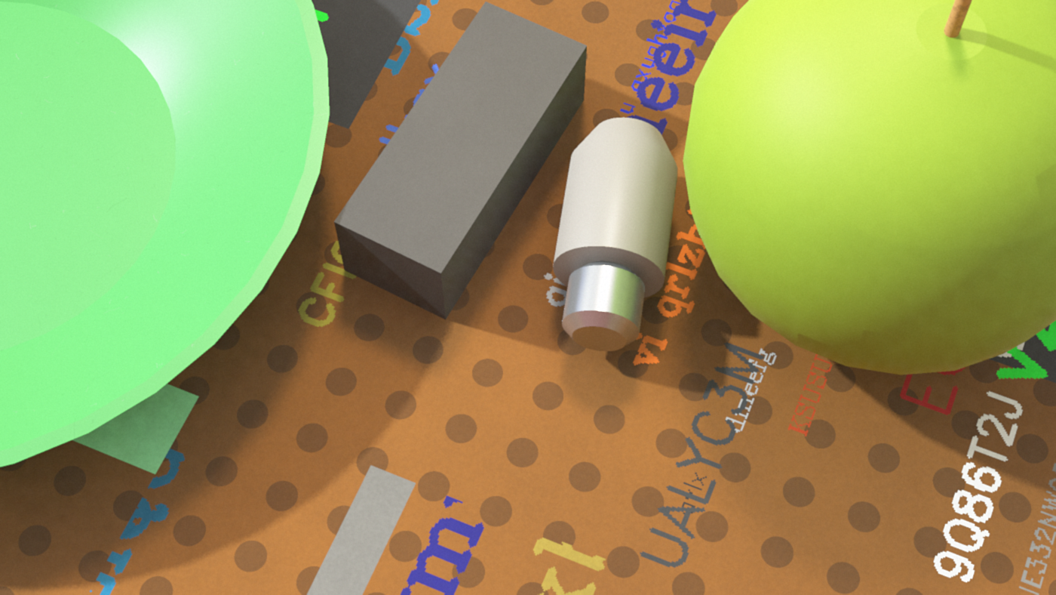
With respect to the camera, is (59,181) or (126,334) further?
(59,181)

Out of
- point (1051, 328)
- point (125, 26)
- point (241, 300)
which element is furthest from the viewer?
point (125, 26)

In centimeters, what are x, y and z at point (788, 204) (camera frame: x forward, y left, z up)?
(26.5, -4.3, 1.5)

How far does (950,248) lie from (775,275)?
30 millimetres

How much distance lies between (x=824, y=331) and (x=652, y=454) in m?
0.046

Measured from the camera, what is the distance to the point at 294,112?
0.316m

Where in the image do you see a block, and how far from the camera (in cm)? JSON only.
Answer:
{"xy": [462, 159], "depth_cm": 31.3}

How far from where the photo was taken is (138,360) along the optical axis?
29.3 centimetres

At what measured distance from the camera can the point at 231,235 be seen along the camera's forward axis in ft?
1.013

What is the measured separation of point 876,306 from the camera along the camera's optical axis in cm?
26.6

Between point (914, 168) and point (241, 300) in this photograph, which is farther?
point (241, 300)

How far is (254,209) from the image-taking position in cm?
30.9

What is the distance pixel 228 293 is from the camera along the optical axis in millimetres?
296

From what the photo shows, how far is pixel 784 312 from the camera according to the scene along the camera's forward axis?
0.917 feet

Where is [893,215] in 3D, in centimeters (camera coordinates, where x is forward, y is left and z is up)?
(25.7, -5.8, 1.3)

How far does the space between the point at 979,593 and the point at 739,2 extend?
0.138m

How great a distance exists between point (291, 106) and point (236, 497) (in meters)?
0.077

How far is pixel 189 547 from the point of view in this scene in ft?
0.973
